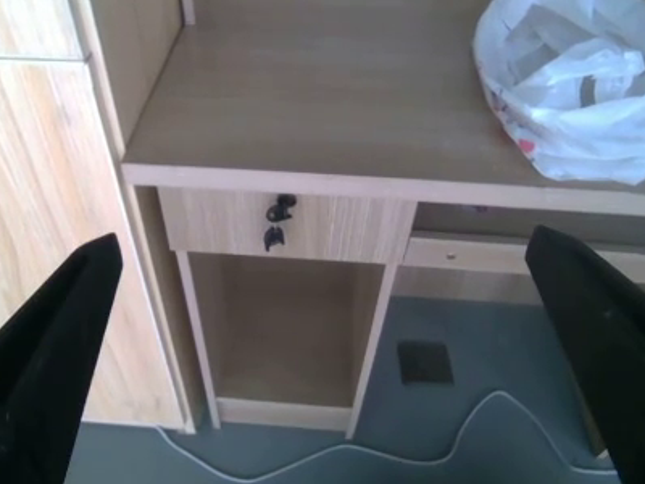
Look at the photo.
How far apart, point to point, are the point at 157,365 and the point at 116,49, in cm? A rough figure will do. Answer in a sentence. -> It comes to 49 cm.
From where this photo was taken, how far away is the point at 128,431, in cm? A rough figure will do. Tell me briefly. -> Somewhere near 102 cm.
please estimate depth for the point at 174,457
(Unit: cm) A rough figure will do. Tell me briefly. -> Somewhere near 99 cm.
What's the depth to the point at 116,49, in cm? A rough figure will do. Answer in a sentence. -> It's about 52 cm away.
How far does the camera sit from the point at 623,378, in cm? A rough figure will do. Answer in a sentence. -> The point at 623,378 sits about 10 cm away.
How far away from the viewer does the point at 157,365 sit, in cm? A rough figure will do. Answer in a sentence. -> It's roughly 82 cm from the lens.
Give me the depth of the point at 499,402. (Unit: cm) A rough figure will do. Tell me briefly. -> Close to 114 cm.
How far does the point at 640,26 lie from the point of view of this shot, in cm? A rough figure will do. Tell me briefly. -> About 67 cm from the camera.
